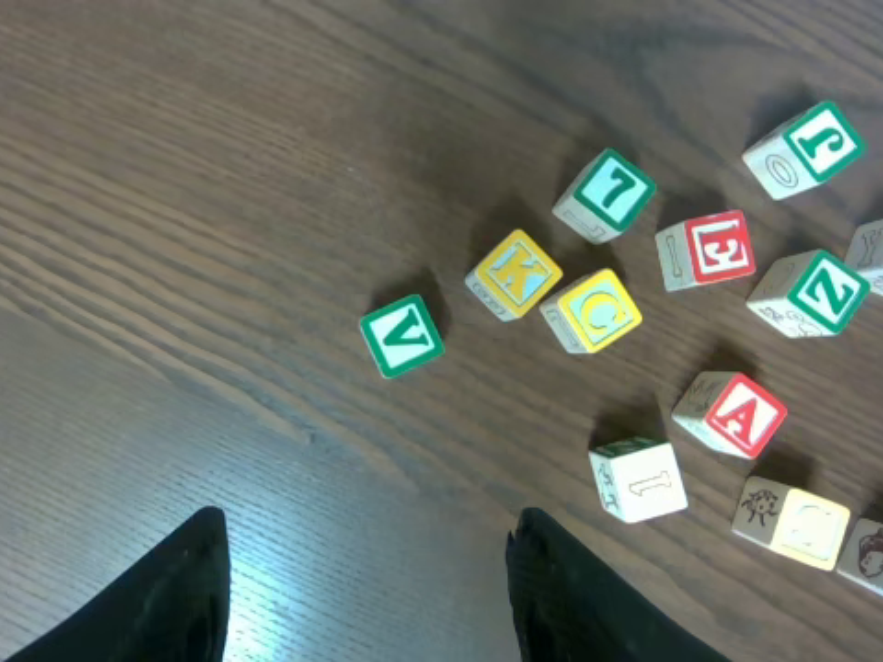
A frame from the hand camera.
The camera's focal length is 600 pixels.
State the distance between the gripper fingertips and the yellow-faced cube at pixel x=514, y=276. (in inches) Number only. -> 7.8
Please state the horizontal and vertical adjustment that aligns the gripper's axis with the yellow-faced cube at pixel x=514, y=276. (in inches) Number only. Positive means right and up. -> [2.7, -1.0]
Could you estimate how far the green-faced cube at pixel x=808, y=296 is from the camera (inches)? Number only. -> 10.7
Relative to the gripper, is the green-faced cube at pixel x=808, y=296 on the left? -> No.
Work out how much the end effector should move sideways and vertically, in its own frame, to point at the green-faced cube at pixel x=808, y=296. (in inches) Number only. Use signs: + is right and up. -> [8.0, -1.3]
